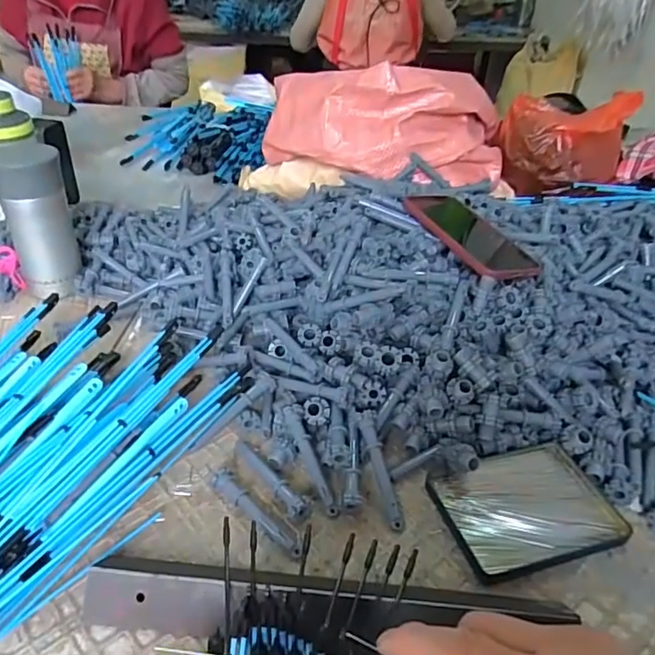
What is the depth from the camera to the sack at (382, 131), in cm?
76.6
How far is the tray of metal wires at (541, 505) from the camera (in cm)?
42.6
